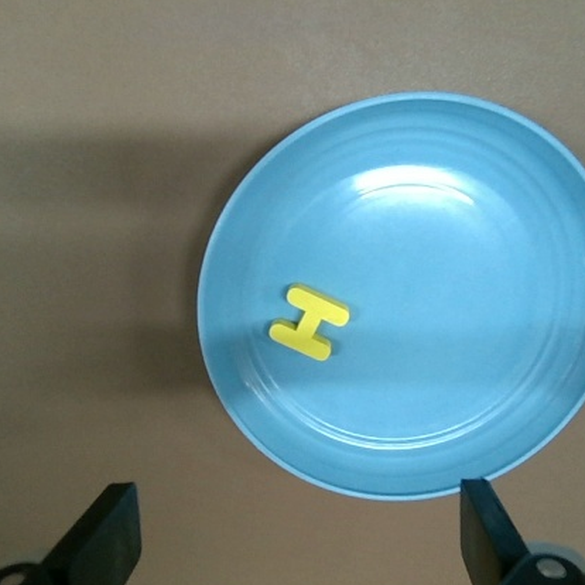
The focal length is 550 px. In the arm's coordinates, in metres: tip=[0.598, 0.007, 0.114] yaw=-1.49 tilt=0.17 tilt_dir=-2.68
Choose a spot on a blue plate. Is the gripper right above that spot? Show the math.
Blue plate: at (435, 215)
Where the gripper would land: (298, 353)
Gap right in the picture: about 0.067 m
Gap up in the picture: about 0.065 m
Picture right, in the arm's axes = (cos(yaw), sin(yaw)) = (cos(-1.49), sin(-1.49)) = (0.081, -0.997)
Picture up, in the arm's axes = (-sin(yaw), cos(yaw)) = (0.997, 0.081)
Move = gap right * picture right + gap up * picture up = 0.067 * (0.081, -0.997) + 0.065 * (0.997, 0.081) = (0.070, -0.062) m
New position = tip + move = (0.598, 0.007) + (0.070, -0.062) = (0.668, -0.055) m
Distance to move = sqrt(0.070^2 + (-0.062)^2) = 0.094 m
Lined up (within 0.02 m)? 0.094 >= 0.02, so no
